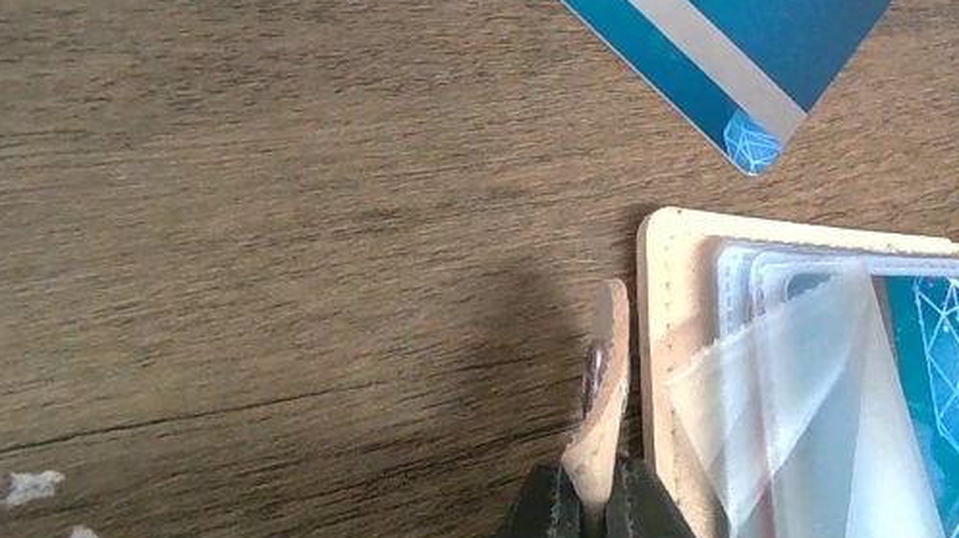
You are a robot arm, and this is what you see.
To reach the horizontal middle of the picture, the blue card @ <741, 24> must slide left.
best vertical move in the frame to get closer to the blue card @ <741, 24>: up
